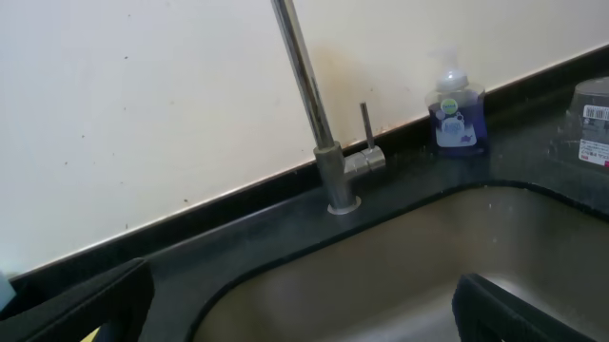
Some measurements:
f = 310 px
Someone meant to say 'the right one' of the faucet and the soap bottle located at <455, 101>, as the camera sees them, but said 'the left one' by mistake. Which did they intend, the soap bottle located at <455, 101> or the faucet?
the soap bottle
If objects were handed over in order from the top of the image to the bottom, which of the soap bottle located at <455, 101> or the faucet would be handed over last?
the faucet
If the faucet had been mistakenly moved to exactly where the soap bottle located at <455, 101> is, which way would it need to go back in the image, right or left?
left
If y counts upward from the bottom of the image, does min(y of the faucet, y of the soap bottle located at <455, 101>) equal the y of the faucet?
yes
